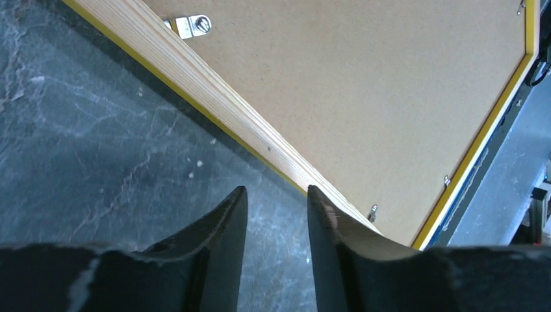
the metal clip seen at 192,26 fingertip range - 8.7 centimeters
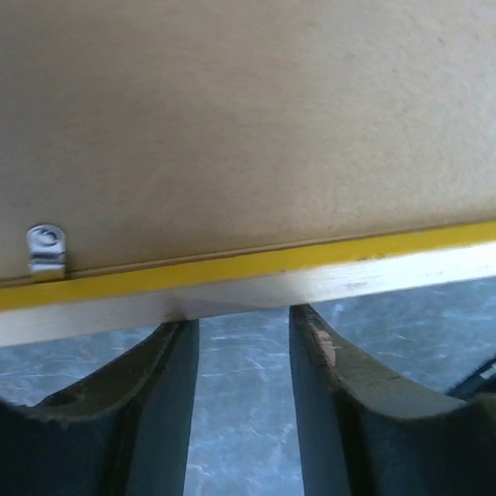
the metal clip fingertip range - 6.3 centimeters
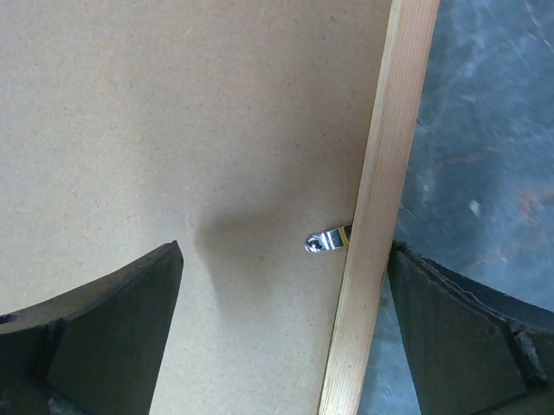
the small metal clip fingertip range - 2.3 centimeters
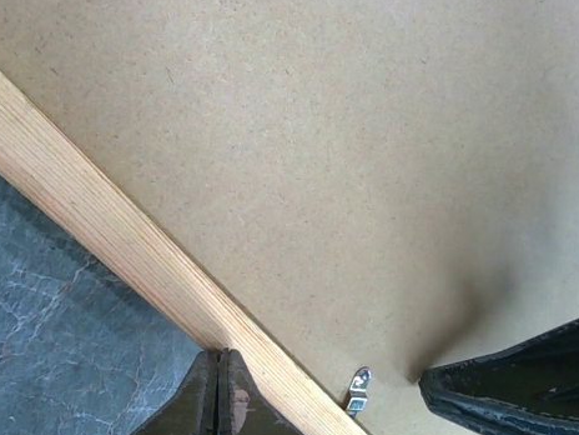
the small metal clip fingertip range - 6.6 centimeters
